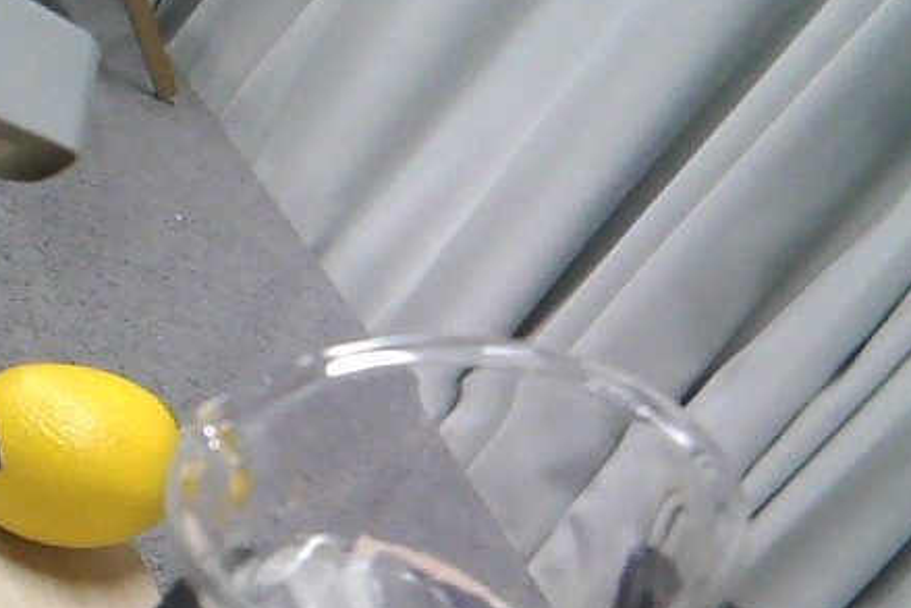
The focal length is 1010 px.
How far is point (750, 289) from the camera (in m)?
0.643
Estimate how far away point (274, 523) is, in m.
0.116
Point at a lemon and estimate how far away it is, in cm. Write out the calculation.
Position in the image: (88, 440)
Edge pixels: (62, 544), (83, 368)
Apparent size = √((83 − 62)² + (544 − 368)²) = 177 px
Real size ≈ 6.4 cm
Depth = focal length × real size ÷ apparent size = 1010 × 6.4 ÷ 177 = 36.5 cm
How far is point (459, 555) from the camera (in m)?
0.137
